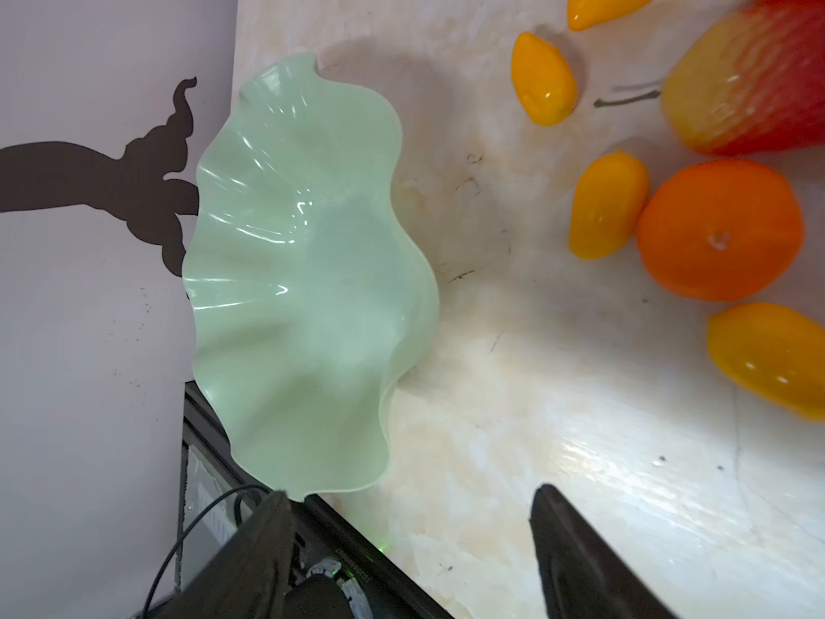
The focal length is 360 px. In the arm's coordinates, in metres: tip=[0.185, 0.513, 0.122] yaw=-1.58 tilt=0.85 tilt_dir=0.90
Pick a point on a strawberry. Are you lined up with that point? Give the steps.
Strawberry: pixel (791, 78)
Going straight down, the gripper lands at: (552, 417)
Error right in the image: about 0.077 m
Error up in the image: about 0.109 m
Image right, in the arm's axes = (cos(yaw), sin(yaw)) = (cos(-1.58), sin(-1.58)) = (-0.009, -1.000)
Image up, in the arm's axes = (-sin(yaw), cos(yaw)) = (1.000, -0.009)
Move = error right * image right + error up * image up = 0.077 * (-0.009, -1.000) + 0.109 * (1.000, -0.009) = (0.108, -0.078) m
New position = tip + move = (0.185, 0.513) + (0.108, -0.078) = (0.293, 0.435) m
Length of the move = sqrt(0.108^2 + (-0.078)^2) = 0.133 m
Lined up (within 0.02 m)? 0.133 >= 0.02, so no
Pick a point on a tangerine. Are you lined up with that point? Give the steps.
Tangerine: pixel (719, 228)
Going straight down, the gripper lands at: (552, 417)
Error right in the image: about 0.061 m
Error up in the image: about 0.071 m
Image right, in the arm's axes = (cos(yaw), sin(yaw)) = (cos(-1.58), sin(-1.58)) = (-0.009, -1.000)
Image up, in the arm's axes = (-sin(yaw), cos(yaw)) = (1.000, -0.009)
Move = error right * image right + error up * image up = 0.061 * (-0.009, -1.000) + 0.071 * (1.000, -0.009) = (0.070, -0.062) m
New position = tip + move = (0.185, 0.513) + (0.070, -0.062) = (0.255, 0.451) m
Length of the move = sqrt(0.070^2 + (-0.062)^2) = 0.094 m
Lined up (within 0.02 m)? 0.094 >= 0.02, so no
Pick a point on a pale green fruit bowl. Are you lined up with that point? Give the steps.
Pale green fruit bowl: pixel (301, 228)
Going straight down, the gripper lands at: (552, 417)
Error right in the image: about -0.191 m
Error up in the image: about 0.107 m
Image right, in the arm's axes = (cos(yaw), sin(yaw)) = (cos(-1.58), sin(-1.58)) = (-0.009, -1.000)
Image up, in the arm's axes = (-sin(yaw), cos(yaw)) = (1.000, -0.009)
Move = error right * image right + error up * image up = -0.191 * (-0.009, -1.000) + 0.107 * (1.000, -0.009) = (0.109, 0.190) m
New position = tip + move = (0.185, 0.513) + (0.109, 0.190) = (0.294, 0.703) m
Length of the move = sqrt(0.109^2 + 0.190^2) = 0.219 m
Lined up (within 0.02 m)? 0.219 >= 0.02, so no
